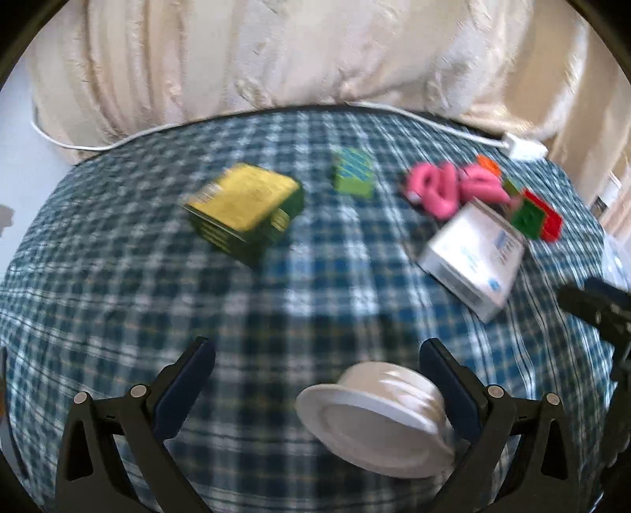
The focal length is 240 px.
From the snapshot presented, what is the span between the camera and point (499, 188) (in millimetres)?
204

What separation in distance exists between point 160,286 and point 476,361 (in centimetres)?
21.6

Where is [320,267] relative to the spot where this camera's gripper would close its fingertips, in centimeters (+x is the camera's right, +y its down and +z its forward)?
(0.2, -3.5, 2.7)

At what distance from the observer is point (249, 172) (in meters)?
0.17

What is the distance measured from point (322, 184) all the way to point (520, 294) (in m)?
0.20

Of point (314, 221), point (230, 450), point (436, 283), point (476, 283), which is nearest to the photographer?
point (230, 450)

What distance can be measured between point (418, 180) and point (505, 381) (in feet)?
0.59

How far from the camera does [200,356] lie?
91 mm

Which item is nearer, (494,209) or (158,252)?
(158,252)

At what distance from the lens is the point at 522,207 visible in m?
0.16

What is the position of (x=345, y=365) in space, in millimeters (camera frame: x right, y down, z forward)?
(15, 52, 121)

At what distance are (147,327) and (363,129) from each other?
340 mm

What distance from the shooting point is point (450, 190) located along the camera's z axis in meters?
0.19

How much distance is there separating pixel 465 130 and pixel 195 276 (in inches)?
19.58

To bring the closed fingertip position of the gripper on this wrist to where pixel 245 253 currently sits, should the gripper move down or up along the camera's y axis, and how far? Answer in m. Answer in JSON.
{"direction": "up", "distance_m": 0.044}

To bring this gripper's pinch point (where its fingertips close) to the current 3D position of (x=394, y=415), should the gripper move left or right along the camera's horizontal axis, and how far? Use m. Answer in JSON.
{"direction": "right", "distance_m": 0.025}

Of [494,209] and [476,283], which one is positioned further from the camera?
[494,209]

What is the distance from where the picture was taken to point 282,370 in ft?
0.39

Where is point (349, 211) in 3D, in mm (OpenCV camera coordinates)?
(26, -45, 191)

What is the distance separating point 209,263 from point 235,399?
0.310 ft

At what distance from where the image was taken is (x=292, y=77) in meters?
0.31

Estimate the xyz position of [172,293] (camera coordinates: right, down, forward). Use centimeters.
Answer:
(-9.8, 1.7, 14.4)

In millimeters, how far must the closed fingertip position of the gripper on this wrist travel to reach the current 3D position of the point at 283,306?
25

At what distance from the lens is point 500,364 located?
115 mm

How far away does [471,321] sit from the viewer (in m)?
0.13

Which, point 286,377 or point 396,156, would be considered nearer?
point 286,377

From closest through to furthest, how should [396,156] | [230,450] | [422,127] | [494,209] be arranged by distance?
1. [230,450]
2. [494,209]
3. [396,156]
4. [422,127]
